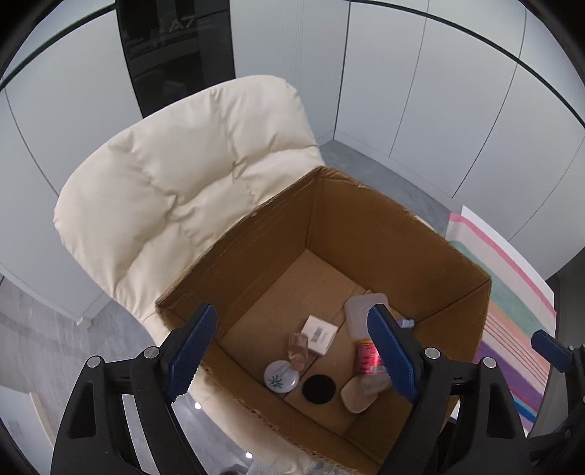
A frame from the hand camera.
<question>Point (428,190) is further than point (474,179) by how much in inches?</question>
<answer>11.5</answer>
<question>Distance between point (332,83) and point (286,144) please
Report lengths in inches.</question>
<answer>40.4</answer>
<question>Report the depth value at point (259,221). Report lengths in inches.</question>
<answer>10.7</answer>
